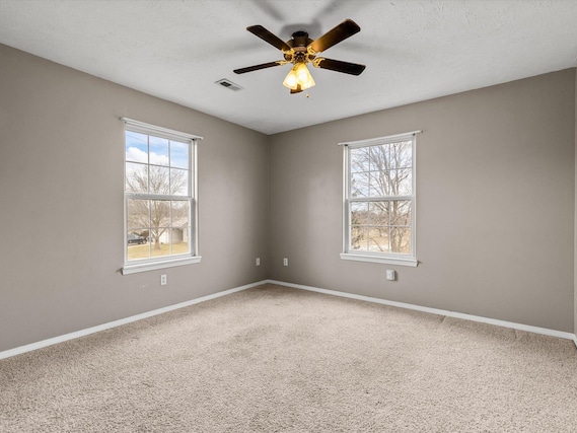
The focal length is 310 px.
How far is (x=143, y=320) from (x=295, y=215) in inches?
101

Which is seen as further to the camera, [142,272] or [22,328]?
[142,272]

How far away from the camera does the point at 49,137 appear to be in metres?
2.65

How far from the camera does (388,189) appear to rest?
13.5ft

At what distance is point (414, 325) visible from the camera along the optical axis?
3292 mm

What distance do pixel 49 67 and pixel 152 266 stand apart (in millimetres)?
2124

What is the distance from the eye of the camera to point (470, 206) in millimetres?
3479

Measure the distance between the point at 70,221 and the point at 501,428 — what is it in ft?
11.5

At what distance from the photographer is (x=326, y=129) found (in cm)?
455

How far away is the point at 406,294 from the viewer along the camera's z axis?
3884 mm

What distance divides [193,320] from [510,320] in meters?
3.28

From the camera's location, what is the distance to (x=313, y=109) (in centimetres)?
398

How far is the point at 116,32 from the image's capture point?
229 cm

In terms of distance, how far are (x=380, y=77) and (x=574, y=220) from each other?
221cm

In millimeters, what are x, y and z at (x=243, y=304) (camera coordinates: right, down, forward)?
(-574, 1122, 3927)

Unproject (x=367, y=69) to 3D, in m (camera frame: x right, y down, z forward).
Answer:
(0.73, -1.38, 2.95)

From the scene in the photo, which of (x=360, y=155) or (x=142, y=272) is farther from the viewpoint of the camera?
(x=360, y=155)

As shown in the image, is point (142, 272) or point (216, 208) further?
point (216, 208)

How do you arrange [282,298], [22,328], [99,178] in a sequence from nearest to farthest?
[22,328] → [99,178] → [282,298]

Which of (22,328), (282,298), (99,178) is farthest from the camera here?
(282,298)

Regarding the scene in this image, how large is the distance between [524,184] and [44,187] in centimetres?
450

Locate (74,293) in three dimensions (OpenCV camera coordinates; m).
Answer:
(-2.00, 0.72, 2.82)

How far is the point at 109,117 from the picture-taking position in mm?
3085
